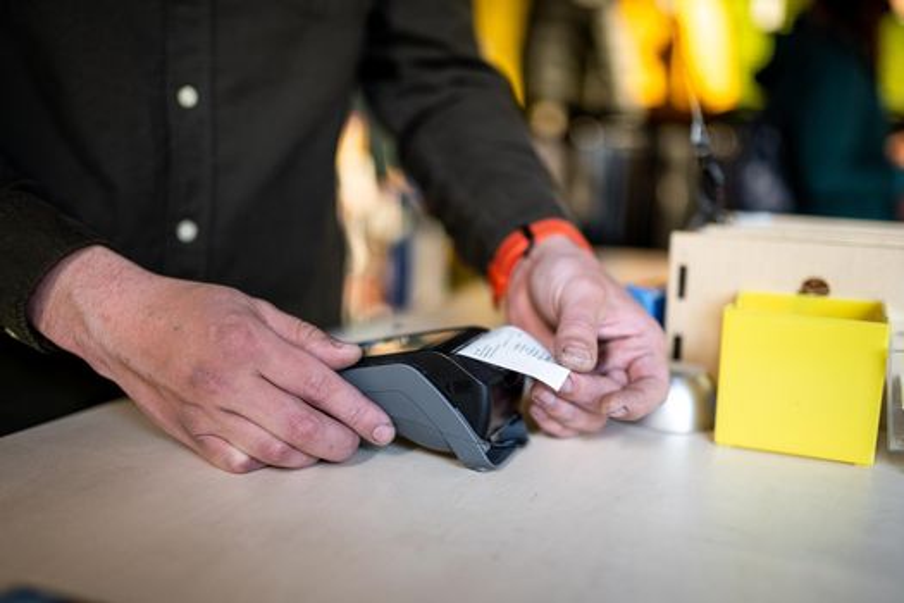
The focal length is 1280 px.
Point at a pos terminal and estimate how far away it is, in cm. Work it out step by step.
Position in the image: (445, 395)
Edges: (360, 343), (526, 441)
Span in pixels = √((526 − 360)² + (441 − 343)²) = 193 px
Physical span ≈ 10.6 cm
Depth = focal length × physical span ÷ span in pixels = 1280 × 10.6 ÷ 193 = 70.3 cm
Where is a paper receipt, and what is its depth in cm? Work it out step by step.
Position in the image: (517, 355)
Edges: (474, 340), (569, 372)
Span in pixels = √((569 − 474)² + (372 − 340)²) = 100 px
Physical span ≈ 5.7 cm
Depth = focal length × physical span ÷ span in pixels = 1280 × 5.7 ÷ 100 = 73.0 cm
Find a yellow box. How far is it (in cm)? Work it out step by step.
Position in the image: (803, 376)
Edges: (720, 355), (880, 395)
Span in pixels = √((880 − 720)² + (395 − 355)²) = 165 px
Physical span ≈ 9.5 cm
Depth = focal length × physical span ÷ span in pixels = 1280 × 9.5 ÷ 165 = 73.7 cm
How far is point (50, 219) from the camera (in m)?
0.72
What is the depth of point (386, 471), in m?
0.71
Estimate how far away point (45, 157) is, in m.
0.84
